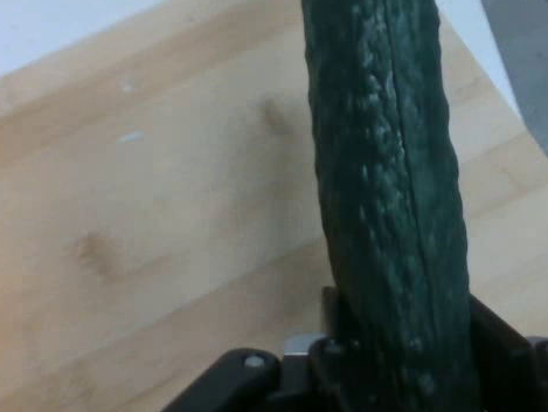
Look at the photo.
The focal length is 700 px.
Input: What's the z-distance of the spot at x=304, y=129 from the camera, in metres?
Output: Close to 0.300 m.
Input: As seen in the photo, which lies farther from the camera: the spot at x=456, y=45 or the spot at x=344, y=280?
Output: It would be the spot at x=456, y=45.
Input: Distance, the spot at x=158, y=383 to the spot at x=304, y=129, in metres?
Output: About 0.119 m apart.
